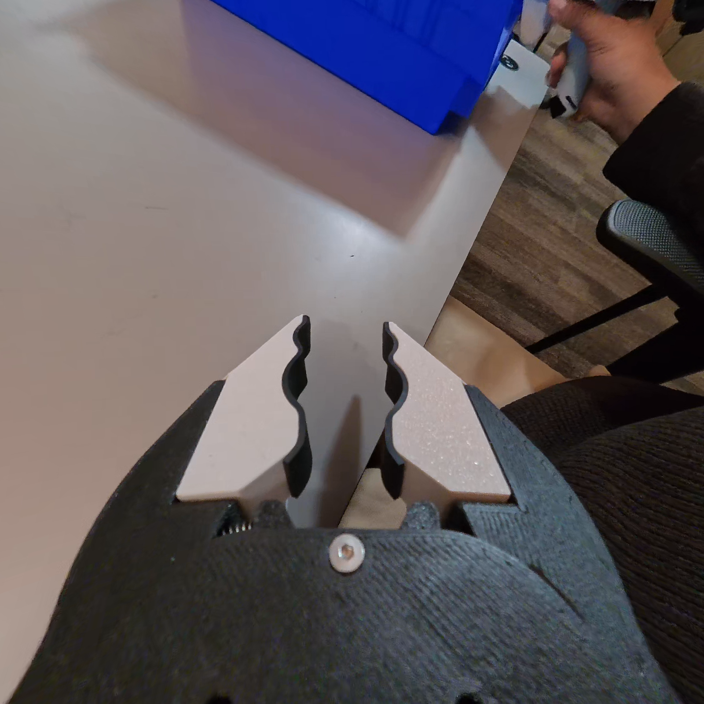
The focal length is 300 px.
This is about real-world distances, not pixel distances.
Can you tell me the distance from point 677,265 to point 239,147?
35.9 centimetres

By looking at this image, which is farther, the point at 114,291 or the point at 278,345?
the point at 114,291

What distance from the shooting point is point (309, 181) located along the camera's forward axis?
8.48 inches

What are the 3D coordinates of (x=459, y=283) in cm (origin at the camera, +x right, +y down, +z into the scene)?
(44.8, -28.5, 123.3)

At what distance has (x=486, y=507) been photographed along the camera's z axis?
0.061m

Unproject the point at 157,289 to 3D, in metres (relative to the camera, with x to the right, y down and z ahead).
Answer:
(-0.103, -0.033, 0.157)

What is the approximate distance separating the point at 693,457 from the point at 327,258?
229 millimetres

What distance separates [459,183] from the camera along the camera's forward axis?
0.263 metres

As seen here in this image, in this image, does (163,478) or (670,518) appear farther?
(670,518)

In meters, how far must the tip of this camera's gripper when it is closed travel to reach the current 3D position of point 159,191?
0.146

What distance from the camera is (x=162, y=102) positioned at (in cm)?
20.6

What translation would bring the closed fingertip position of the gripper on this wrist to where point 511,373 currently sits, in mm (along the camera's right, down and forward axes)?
(163, 36, 149)

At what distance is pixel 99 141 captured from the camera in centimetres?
18.1

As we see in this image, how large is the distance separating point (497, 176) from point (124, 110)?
302mm

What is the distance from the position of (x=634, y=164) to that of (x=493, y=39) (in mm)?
216

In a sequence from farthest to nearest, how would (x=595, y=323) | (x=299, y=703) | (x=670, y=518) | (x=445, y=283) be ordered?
(x=595, y=323)
(x=445, y=283)
(x=670, y=518)
(x=299, y=703)

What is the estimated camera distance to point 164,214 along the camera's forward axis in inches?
6.86

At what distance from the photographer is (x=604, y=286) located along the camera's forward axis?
1.485m

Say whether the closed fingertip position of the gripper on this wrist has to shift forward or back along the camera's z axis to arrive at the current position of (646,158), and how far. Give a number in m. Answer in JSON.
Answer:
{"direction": "forward", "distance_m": 0.142}

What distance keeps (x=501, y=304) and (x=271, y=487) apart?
1374 mm

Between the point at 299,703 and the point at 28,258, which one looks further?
the point at 28,258

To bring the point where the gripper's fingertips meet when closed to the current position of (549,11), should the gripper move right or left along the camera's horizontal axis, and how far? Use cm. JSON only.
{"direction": "right", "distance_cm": 19.0}

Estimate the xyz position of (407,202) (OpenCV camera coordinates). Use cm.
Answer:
(4.4, -11.9, 23.5)

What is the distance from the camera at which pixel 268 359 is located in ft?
0.341

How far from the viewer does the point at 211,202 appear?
186 mm

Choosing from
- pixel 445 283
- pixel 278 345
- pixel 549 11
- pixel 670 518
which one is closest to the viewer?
pixel 278 345
